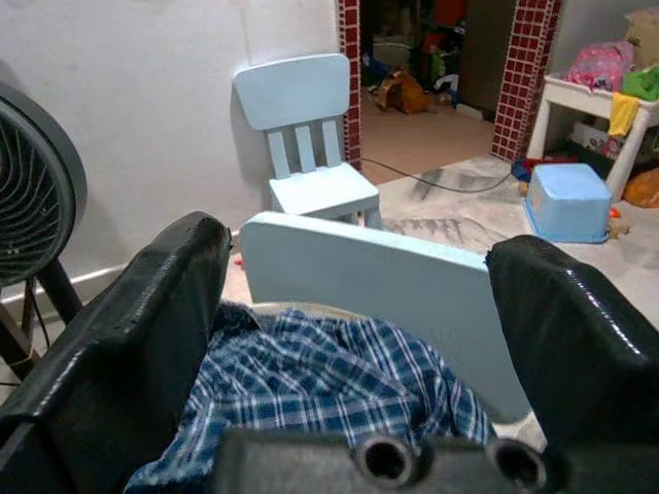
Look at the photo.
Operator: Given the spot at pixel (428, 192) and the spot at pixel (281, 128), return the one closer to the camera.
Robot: Should be the spot at pixel (281, 128).
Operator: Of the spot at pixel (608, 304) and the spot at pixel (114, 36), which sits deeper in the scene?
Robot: The spot at pixel (114, 36), I'd say.
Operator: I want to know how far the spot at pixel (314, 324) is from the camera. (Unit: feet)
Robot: It's roughly 1.0 feet from the lens.
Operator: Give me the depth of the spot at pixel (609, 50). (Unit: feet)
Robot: I'd say 4.6 feet.
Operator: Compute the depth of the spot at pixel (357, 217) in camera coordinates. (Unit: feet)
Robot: Somewhere near 4.2 feet.
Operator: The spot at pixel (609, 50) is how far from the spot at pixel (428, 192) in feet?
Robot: Just about 2.5 feet.
